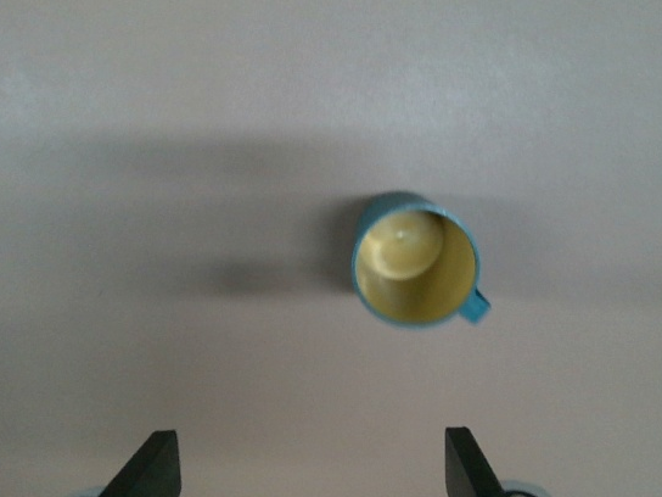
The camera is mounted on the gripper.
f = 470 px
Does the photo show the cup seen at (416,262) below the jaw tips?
No.
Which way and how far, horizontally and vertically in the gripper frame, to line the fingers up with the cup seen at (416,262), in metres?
Go 0.073 metres right and 0.035 metres up.
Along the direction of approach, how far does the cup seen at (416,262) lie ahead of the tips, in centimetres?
The cup seen at (416,262): 23.6 centimetres.
